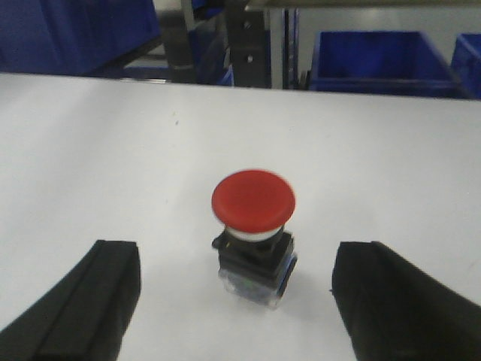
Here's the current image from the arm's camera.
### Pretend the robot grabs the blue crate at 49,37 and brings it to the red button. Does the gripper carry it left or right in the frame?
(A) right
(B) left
(A) right

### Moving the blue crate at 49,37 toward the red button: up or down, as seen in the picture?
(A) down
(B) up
(A) down

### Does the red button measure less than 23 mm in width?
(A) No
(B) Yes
(A) No

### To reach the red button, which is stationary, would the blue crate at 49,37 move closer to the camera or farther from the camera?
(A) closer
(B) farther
(A) closer

